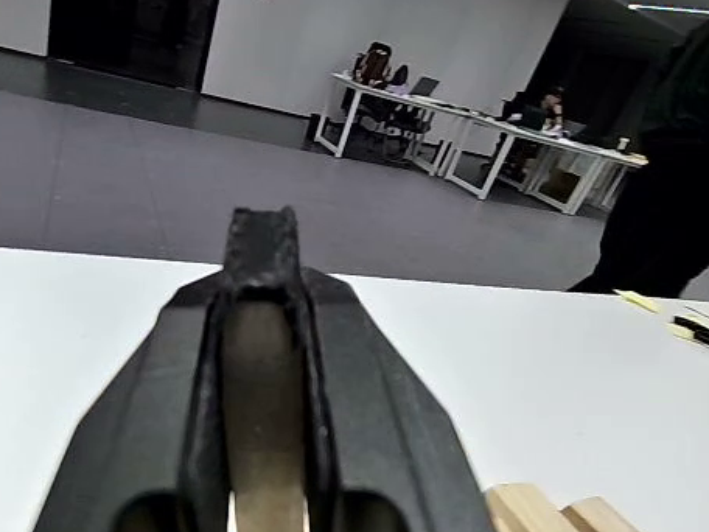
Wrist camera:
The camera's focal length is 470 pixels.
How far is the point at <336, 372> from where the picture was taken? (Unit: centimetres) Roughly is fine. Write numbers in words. seven centimetres
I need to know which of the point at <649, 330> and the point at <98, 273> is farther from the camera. the point at <649, 330>
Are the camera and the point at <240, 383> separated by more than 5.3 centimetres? yes
